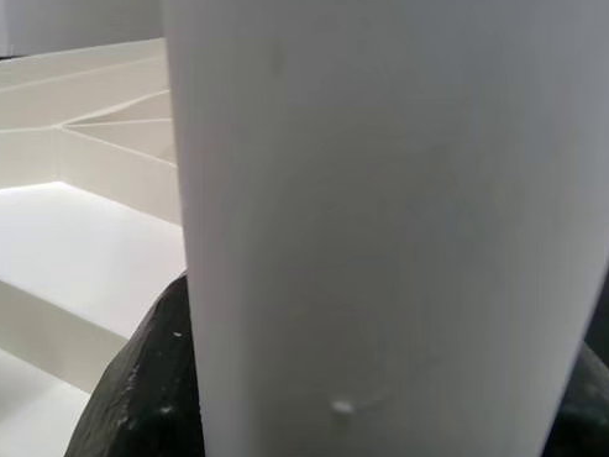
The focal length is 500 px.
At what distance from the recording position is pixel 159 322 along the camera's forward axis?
0.066 m

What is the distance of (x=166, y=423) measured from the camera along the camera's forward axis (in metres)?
0.056

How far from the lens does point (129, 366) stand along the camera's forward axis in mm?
62

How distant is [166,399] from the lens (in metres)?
0.057

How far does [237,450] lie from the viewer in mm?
59

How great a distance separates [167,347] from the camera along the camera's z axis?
6.3 centimetres
